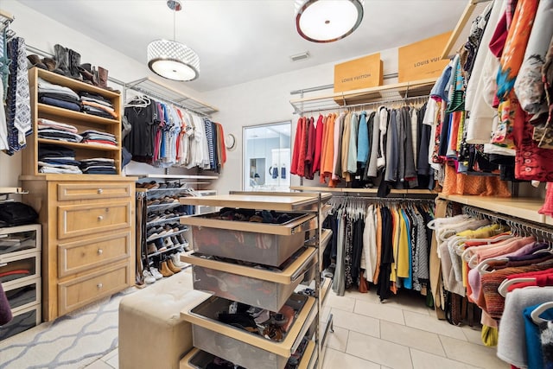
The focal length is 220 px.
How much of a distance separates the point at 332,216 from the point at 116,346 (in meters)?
2.08

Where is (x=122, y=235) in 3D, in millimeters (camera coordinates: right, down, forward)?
(-1530, 506, 2211)

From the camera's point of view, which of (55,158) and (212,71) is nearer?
(55,158)

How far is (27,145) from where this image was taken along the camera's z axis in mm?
1854

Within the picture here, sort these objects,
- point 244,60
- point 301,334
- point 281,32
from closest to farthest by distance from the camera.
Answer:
point 301,334
point 281,32
point 244,60

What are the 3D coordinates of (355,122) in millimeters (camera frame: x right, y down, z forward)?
(850, -669, 2396)

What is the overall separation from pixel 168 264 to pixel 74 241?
1.12 metres

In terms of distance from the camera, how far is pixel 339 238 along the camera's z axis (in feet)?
7.62

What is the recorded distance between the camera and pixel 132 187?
2311 millimetres

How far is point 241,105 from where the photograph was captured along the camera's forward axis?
370cm

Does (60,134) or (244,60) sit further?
(244,60)

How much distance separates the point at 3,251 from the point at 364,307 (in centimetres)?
290

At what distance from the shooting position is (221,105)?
3.87 meters

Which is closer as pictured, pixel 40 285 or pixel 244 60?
pixel 40 285

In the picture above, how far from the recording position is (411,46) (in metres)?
2.31

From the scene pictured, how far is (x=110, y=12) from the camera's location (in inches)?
84.0

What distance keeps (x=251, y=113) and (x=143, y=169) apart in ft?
5.90

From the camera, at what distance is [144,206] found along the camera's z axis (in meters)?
2.52

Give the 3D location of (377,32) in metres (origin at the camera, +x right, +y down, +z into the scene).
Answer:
(1.09, -1.65, 2.41)

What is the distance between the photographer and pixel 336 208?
2.64 metres

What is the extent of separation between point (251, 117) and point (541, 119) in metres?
3.34

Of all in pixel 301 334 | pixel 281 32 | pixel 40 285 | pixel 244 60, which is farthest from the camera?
pixel 244 60

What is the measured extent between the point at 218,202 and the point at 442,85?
1.66 m
